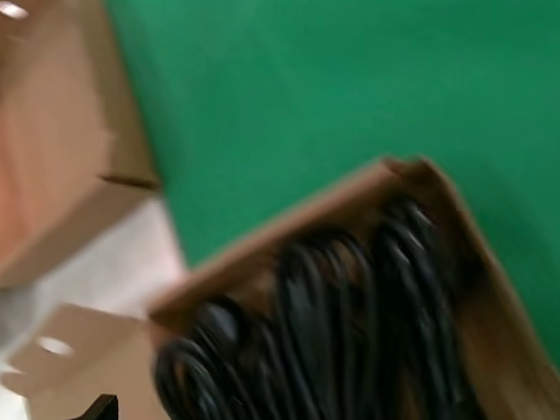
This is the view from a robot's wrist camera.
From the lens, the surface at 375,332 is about 223 millimeters away.
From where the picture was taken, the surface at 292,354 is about 242 millimeters away.
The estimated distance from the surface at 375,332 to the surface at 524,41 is 159 millimeters.
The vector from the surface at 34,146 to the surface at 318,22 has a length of 299 millimeters.
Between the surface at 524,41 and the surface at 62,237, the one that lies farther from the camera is the surface at 62,237.
